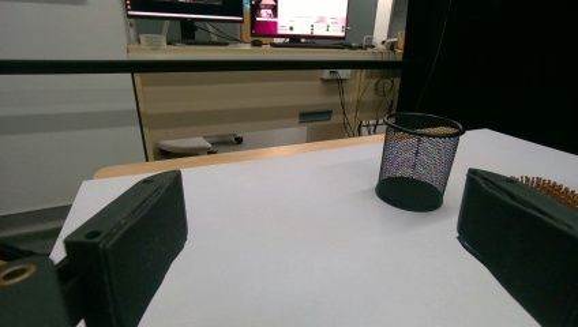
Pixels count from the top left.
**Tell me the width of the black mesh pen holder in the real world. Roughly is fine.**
3 inches

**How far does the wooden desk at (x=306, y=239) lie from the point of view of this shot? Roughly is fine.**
12 inches

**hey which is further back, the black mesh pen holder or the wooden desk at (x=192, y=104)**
the wooden desk

